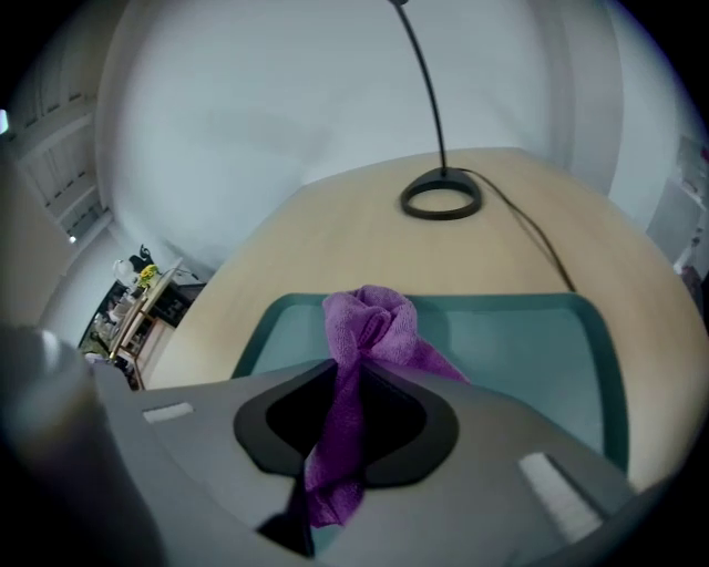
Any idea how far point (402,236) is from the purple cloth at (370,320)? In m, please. Looks like 0.142m.
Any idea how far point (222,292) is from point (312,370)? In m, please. Looks like 0.321m.
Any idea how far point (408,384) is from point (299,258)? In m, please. Looks like 0.240m.
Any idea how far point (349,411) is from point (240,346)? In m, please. Looks like 0.164m.
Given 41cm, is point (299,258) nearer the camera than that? Yes
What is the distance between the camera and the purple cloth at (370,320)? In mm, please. 113mm or so.
